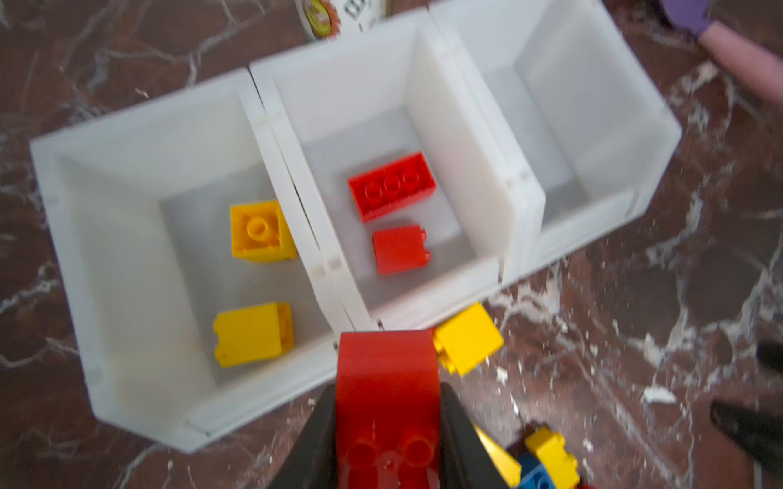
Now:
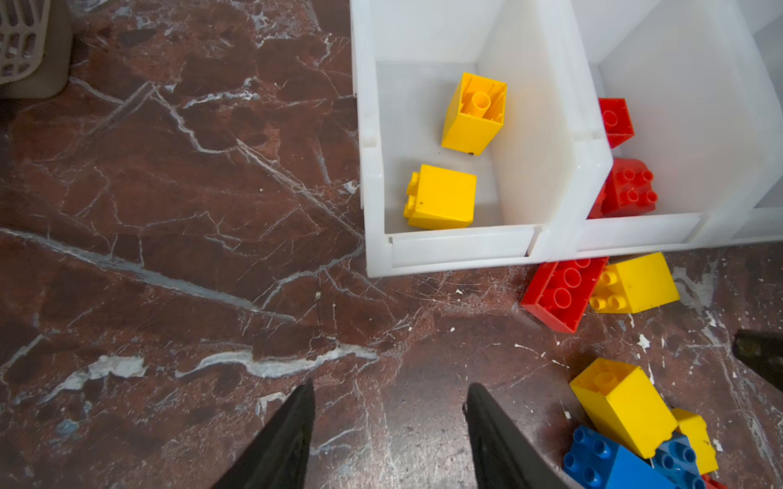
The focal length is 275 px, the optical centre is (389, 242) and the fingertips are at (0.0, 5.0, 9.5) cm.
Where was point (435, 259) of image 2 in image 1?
[249, 409]
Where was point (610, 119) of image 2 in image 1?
[412, 178]
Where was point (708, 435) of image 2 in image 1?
[565, 451]
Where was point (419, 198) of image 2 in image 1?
[221, 350]
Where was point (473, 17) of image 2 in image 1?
[229, 138]
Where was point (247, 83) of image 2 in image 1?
[42, 272]
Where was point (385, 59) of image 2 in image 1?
[169, 193]
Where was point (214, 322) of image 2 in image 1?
out of view
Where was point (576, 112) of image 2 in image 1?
[310, 244]
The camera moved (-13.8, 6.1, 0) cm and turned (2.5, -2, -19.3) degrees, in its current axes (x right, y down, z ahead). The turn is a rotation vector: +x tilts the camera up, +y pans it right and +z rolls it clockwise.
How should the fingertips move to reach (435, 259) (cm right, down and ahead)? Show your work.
Match in image 1: (249, 409)
Lens distortion: small
With the camera's turn undone = (249, 409) rotated by (-2.5, 2, 19.3) degrees = (209, 367)
Disparity in x = 209 - 435 = -226 px
Pixels from centre = 209 - 389 = -180 px
Depth = (focal length * move right - pixels from centre * move ahead) / disparity = (275 * (-13.8) - (-180) * 0) / (-226) = (-3795 - 0) / (-226) = -3795 / (-226) = 16.8 cm
Right of the camera = (x - centre x) * depth / focal length = (435 - 389) * 16.8 / 275 = 2.8 cm
Down from the camera = (y - centre y) * depth / focal length = (259 - 242) * 16.8 / 275 = 1.0 cm
Offset = (right, down, depth) - fingertips = (2.8, 1.0, 16.8) - (0.0, 5.0, 9.5) = (2.8, -4.0, 7.3) cm
Between the fingers? no
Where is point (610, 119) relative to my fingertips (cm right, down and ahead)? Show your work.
Match in image 1: (412, 178)
Lens distortion: small
With the camera's turn undone = (412, 178) rotated by (-2.5, 2, 19.3) degrees = (439, 203)
Disparity in x = 439 - 610 = -171 px
Pixels from centre = 439 - 389 = 50 px
Depth = (focal length * move right - pixels from centre * move ahead) / disparity = (275 * (-13.8) - 50 * 0) / (-171) = (-3795 - 0) / (-171) = -3795 / (-171) = 22.2 cm
Right of the camera ~ 17.9 cm
Down from the camera ~ -9.4 cm
Offset = (right, down, depth) - fingertips = (17.9, -9.4, 22.2) - (0.0, 5.0, 9.5) = (17.9, -14.4, 12.7) cm
Between the fingers? no
